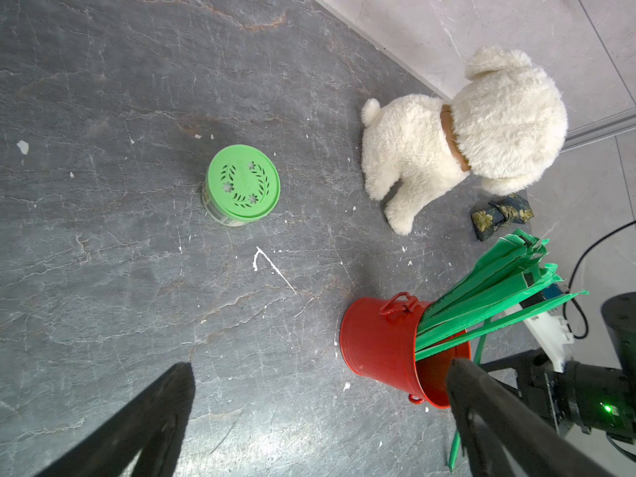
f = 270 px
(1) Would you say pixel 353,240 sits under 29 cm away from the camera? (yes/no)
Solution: no
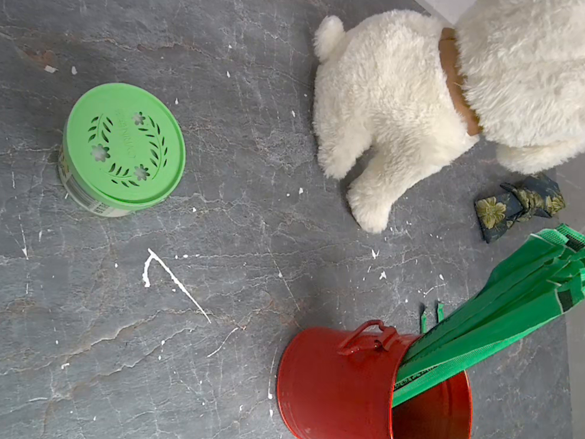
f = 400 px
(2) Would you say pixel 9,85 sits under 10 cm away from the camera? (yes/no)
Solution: no
